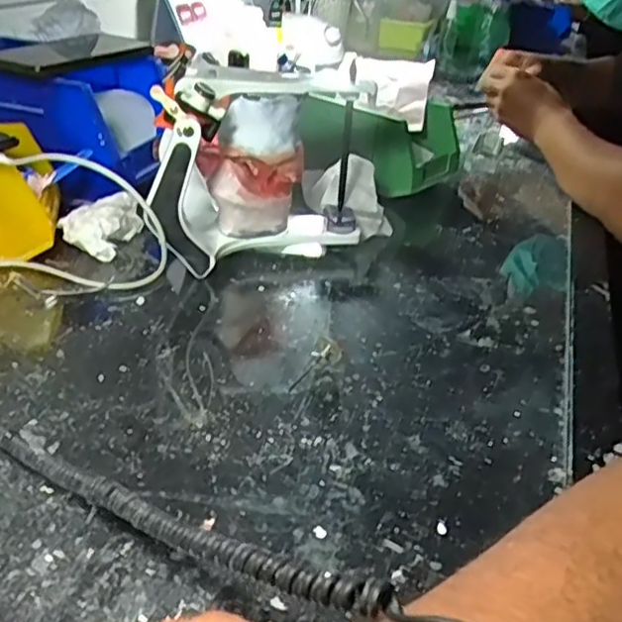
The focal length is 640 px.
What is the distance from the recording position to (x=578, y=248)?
739 millimetres

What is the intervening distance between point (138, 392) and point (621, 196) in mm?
551

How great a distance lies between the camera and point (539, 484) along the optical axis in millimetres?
359

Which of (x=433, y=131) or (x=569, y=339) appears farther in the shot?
(x=433, y=131)

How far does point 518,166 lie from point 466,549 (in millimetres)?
638

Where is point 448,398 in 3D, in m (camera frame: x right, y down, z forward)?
(0.088, 0.056, 0.414)

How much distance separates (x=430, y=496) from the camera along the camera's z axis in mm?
345

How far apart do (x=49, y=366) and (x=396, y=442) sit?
0.749 feet

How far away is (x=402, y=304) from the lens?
0.52 meters

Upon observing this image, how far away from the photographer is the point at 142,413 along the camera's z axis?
1.269 feet

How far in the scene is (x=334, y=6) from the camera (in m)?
1.60

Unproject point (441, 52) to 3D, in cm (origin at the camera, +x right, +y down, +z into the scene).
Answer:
(36.3, -71.9, 179.1)

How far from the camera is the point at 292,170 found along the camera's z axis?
53.1 centimetres

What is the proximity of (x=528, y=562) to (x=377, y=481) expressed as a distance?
4.91 inches

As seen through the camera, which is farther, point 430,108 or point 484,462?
point 430,108

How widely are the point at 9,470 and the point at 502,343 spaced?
1.098ft

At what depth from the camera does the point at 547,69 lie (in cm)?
107.6

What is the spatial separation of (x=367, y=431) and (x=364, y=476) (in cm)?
3.7

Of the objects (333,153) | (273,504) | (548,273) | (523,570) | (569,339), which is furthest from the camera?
(333,153)

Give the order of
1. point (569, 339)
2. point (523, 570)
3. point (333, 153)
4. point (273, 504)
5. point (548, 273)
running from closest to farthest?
1. point (523, 570)
2. point (273, 504)
3. point (569, 339)
4. point (548, 273)
5. point (333, 153)

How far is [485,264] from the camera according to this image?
596mm

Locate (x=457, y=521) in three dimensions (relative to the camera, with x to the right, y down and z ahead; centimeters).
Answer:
(7.5, 10.8, 33.1)

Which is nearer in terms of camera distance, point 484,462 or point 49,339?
point 484,462
